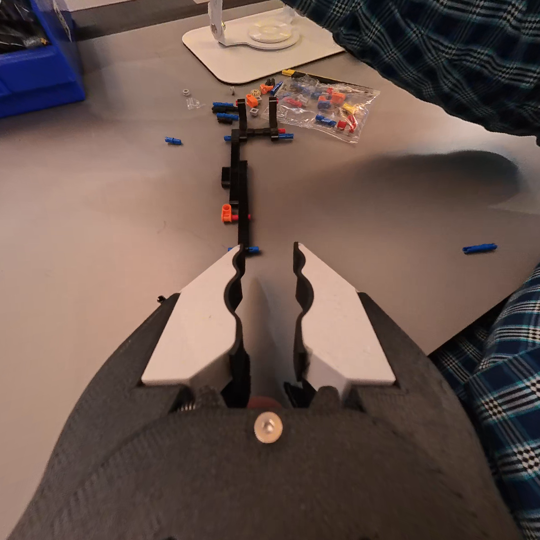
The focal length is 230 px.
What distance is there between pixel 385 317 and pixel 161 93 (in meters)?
0.352

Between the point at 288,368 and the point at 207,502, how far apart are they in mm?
110

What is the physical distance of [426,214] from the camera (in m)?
0.198

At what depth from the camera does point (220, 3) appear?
0.279 meters

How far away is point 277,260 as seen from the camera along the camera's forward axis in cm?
17.8

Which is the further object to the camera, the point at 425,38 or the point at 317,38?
the point at 317,38

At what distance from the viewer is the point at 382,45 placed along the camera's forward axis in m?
0.152

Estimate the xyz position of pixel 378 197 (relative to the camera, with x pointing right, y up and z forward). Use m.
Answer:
(0.100, 0.067, 0.207)

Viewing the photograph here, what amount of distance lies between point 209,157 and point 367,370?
23.6 cm

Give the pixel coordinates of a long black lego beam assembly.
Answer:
[242, 187]

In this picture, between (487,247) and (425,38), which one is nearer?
(425,38)

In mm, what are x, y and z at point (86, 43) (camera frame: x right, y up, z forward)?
(-271, 336, 335)

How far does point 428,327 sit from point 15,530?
19.2 centimetres

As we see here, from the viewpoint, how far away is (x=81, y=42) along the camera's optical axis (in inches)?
13.20

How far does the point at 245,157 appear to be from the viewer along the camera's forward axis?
23.0 cm

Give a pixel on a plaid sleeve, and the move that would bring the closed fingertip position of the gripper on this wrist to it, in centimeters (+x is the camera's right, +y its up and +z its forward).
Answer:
[438, 52], offset (11.0, 12.6, -0.4)

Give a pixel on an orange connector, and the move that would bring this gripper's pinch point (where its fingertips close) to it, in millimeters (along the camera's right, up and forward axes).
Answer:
(226, 213), offset (-37, 33, 41)

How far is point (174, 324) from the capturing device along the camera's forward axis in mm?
79

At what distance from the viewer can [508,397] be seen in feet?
0.319
